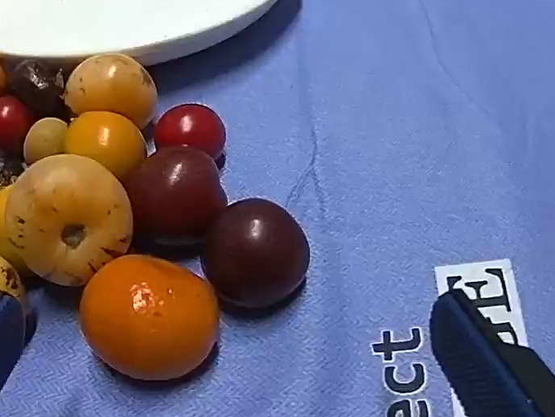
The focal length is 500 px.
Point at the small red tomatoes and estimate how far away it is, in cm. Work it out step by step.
Location: (191, 127)
Endpoints: (158, 120), (225, 141)
Size in pixels = √((225 − 158)² + (141 − 120)²) = 70 px
True size ≈ 3.2 cm
Depth = focal length × true size ÷ size in pixels = 500 × 3.2 ÷ 70 = 22.9 cm
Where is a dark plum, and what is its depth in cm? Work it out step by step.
Location: (257, 252)
Endpoints: (227, 205), (283, 304)
Size in pixels = √((283 − 227)² + (304 − 205)²) = 114 px
True size ≈ 4.1 cm
Depth = focal length × true size ÷ size in pixels = 500 × 4.1 ÷ 114 = 18.0 cm
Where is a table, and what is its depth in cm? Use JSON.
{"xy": [515, 79], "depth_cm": 26.8}
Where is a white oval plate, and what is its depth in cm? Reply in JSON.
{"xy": [72, 14], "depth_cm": 33.1}
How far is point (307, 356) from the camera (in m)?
0.167
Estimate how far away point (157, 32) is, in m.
0.305
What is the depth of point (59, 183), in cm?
15.4
